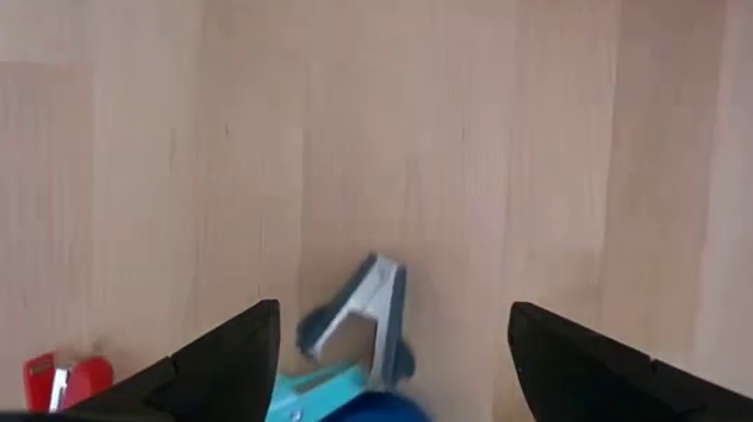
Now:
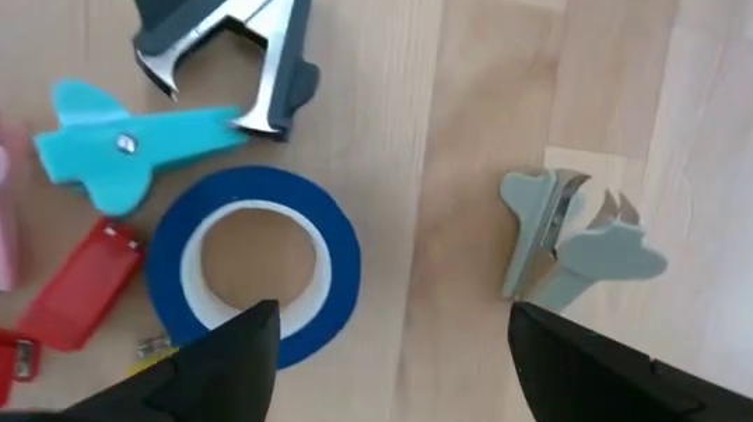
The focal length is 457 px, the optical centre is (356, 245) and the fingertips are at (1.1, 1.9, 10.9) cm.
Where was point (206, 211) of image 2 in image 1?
out of view
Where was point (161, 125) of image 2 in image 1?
[316, 396]
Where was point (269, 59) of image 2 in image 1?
[380, 337]
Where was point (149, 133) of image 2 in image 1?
[308, 404]
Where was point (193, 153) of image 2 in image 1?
[335, 408]
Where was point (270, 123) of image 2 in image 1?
[384, 388]
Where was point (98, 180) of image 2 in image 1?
out of view
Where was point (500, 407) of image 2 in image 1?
out of view
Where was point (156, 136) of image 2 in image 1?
[313, 405]
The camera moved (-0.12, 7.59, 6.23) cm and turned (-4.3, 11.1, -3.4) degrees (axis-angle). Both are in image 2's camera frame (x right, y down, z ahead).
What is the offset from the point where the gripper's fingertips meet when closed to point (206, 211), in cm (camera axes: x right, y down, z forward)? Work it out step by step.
In image 1: out of view, so can't triangulate
Depth by eye ~ 12.9 cm
Right of the camera = (x - centre x) * depth / focal length = (206 - 356) * 12.9 / 457 = -4.2 cm
Down from the camera = (y - centre y) * depth / focal length = (211 - 245) * 12.9 / 457 = -1.0 cm
Offset = (right, down, depth) - fingertips = (-4.2, -1.0, 12.9) - (1.1, 1.9, 10.9) = (-5.3, -2.9, 2.0) cm
Between the fingers? no
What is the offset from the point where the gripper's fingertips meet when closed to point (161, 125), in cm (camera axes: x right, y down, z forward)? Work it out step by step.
In image 1: (316, 396)
Lens distortion: small
Corrected for the turn = (316, 396) rotated by (4.3, -11.1, 3.4) degrees = (218, 358)
Shift in y = 358 - 125 = 233 px
Pixels from centre = 358 - 245 = 113 px
Depth = (focal length * move down - pixels from centre * move ahead) / shift = (457 * 7.59 - 113 * 6.23) / 233 = (3468.63 - 703.99) / 233 = 2764.64 / 233 = 11.9 cm
Right of the camera = (x - centre x) * depth / focal length = (161 - 356) * 11.9 / 457 = -5.1 cm
Down from the camera = (y - centre y) * depth / focal length = (125 - 245) * 11.9 / 457 = -3.1 cm
Offset = (right, down, depth) - fingertips = (-5.1, -3.1, 11.9) - (1.1, 1.9, 10.9) = (-6.2, -5.0, 1.0) cm
Between the fingers? no
